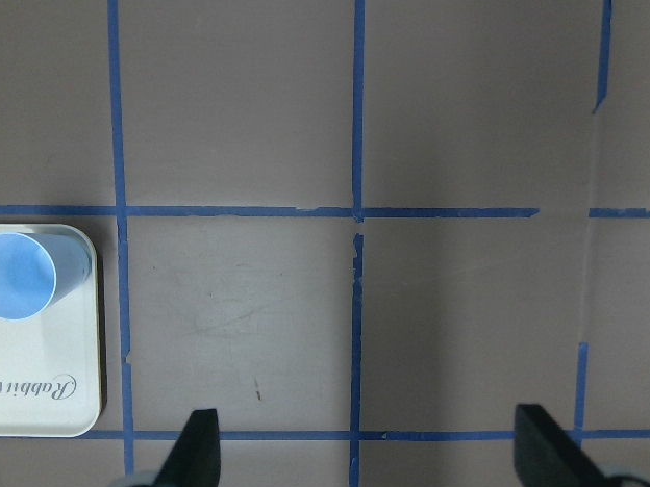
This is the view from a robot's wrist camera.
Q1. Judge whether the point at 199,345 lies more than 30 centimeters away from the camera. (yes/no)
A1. Yes.

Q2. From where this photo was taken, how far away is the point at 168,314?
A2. Roughly 50.6 centimeters.

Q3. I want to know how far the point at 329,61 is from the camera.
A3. Roughly 48.0 centimeters.

